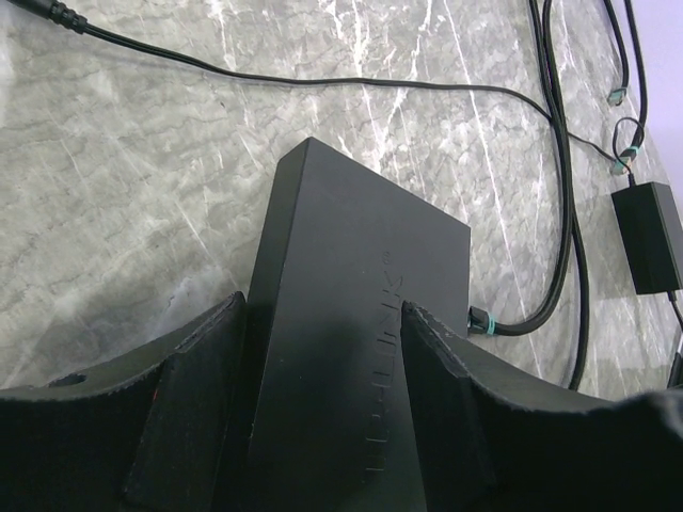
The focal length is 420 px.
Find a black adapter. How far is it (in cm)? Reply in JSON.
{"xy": [646, 210], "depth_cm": 39.2}
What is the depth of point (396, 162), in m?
0.226
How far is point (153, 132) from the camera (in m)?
0.149
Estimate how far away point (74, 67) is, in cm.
13.7
